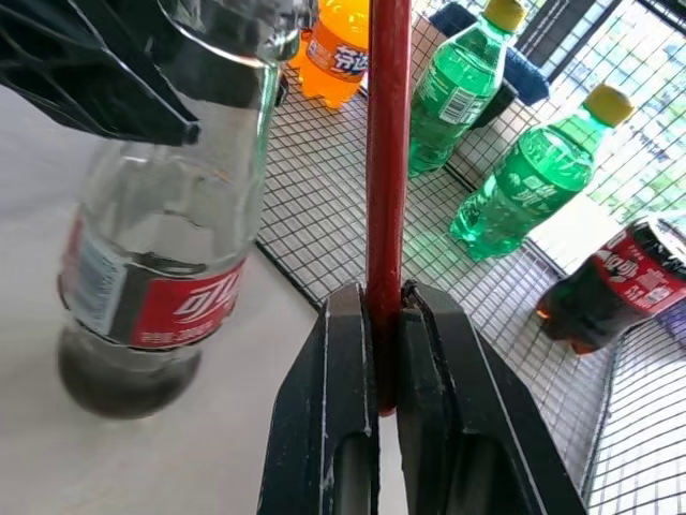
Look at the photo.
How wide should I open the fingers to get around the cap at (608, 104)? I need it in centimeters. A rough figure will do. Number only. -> 3
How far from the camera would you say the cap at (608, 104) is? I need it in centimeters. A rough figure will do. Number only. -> 28
